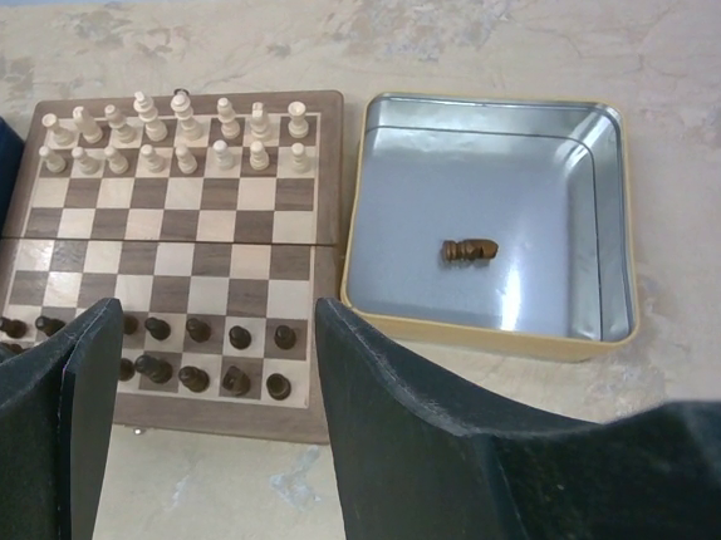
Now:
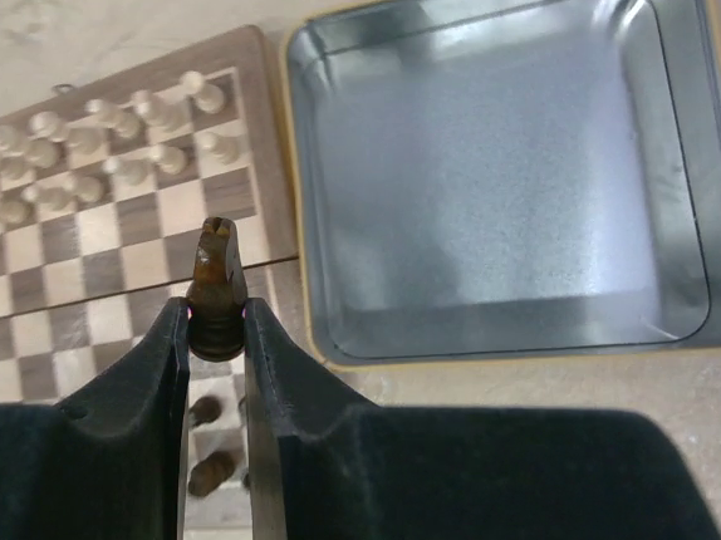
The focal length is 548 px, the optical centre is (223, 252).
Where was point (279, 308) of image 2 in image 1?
[314, 276]
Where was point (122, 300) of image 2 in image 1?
[190, 247]
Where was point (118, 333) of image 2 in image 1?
[181, 270]
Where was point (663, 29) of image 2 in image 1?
[596, 172]
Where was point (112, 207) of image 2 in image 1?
[201, 181]
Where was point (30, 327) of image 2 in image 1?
[103, 251]
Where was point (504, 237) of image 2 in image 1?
[477, 272]
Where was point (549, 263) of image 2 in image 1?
[504, 295]
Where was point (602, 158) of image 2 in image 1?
[548, 237]
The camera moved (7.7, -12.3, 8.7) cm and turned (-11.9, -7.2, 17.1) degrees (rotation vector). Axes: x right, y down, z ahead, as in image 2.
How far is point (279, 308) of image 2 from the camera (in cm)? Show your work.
Match in image 1: (314, 276)
Lens distortion: small
Corrected for the turn = (314, 276) rotated by (11.9, 7.2, -17.1) degrees = (374, 122)
Disparity in y = 122 - 308 = -186 px
Pixels from centre = 122 - 252 = -130 px
Depth = (focal length · move down - pixels from centre · move ahead) / disparity = (548 · (-12.3) - (-130) · 8.7) / (-186) = (-6740.4 - (-1131)) / (-186) = -5609.4 / (-186) = 30.2 cm
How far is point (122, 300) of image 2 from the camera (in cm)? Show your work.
Match in image 1: (190, 247)
Lens distortion: small
Corrected for the turn = (190, 247) rotated by (11.9, 7.2, -17.1) degrees = (241, 133)
Disparity in y = 133 - 300 = -167 px
Pixels from centre = 133 - 252 = -119 px
Depth = (focal length · move down - pixels from centre · move ahead) / disparity = (548 · (-12.3) - (-119) · 8.7) / (-167) = (-6740.4 - (-1035.3)) / (-167) = -5705.1 / (-167) = 34.2 cm
